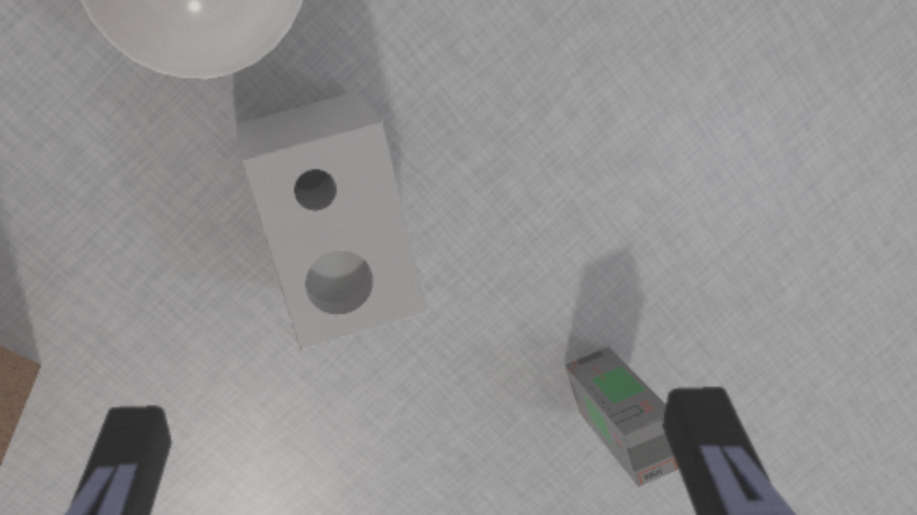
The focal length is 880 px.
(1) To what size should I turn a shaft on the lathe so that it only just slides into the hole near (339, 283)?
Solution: 2.1 cm
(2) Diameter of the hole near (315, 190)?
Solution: 1.3 cm
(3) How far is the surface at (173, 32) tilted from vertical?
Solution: 55 deg
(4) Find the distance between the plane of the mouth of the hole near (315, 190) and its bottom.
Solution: 2.5 cm
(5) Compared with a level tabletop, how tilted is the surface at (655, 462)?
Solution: 0 deg
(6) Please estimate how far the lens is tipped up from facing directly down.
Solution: 25 deg
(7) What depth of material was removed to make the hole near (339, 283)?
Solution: 1.1 cm
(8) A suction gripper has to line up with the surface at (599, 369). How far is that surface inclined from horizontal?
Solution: 90 deg
